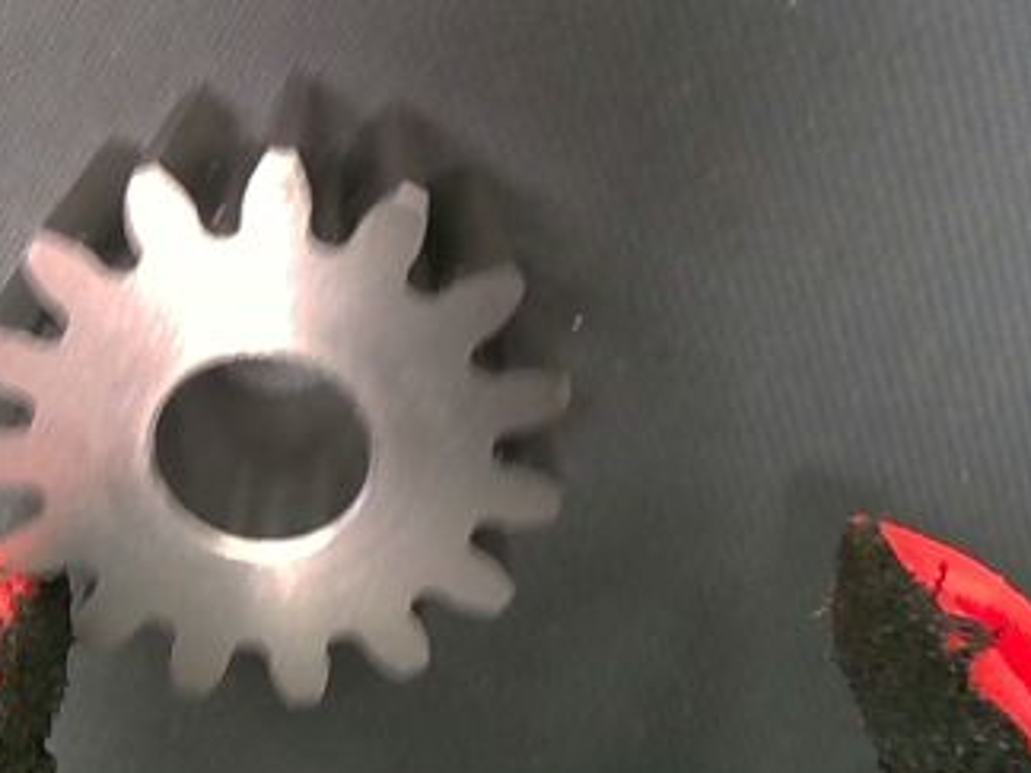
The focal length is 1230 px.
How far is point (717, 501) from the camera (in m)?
0.111
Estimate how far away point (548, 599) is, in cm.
11.4
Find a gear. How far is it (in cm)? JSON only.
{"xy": [313, 332], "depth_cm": 8.1}
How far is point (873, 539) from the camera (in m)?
0.092
